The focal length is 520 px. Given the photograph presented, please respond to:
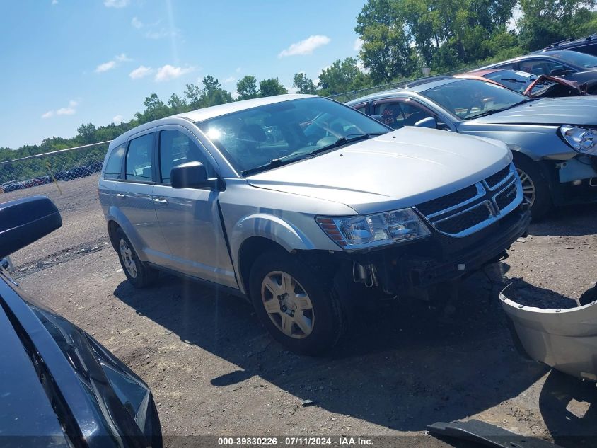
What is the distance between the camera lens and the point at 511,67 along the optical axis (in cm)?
1200

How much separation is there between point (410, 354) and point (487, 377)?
56 cm

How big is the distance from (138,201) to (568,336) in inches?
161

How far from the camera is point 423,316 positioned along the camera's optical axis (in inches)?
161

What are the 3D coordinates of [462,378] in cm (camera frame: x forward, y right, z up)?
(321, 101, -95)

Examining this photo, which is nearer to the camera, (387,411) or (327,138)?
(387,411)

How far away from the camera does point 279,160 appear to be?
4109 millimetres

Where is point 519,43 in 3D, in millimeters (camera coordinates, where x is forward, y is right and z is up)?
(56328, 23799, 19420)

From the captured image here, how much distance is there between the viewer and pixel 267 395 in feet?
11.4

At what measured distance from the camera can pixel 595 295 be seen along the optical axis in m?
2.58

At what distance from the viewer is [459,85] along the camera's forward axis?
6995mm

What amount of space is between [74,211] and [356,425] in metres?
14.0

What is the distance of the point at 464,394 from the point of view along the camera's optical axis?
3.07 meters

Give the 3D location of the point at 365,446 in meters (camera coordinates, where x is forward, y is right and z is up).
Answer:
(2.81, 0.36, -1.19)

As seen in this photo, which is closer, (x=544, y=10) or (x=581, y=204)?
(x=581, y=204)

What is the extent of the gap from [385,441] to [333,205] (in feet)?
4.52

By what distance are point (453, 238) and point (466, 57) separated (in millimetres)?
67106

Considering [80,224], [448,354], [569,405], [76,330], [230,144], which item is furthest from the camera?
[80,224]

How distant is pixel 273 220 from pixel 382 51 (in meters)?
74.0

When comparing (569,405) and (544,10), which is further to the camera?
(544,10)

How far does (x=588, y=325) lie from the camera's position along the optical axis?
2.31m

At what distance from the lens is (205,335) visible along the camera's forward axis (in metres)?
4.64

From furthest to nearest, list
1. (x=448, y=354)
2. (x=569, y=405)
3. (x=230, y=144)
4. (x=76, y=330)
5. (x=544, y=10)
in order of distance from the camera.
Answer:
(x=544, y=10)
(x=230, y=144)
(x=448, y=354)
(x=569, y=405)
(x=76, y=330)
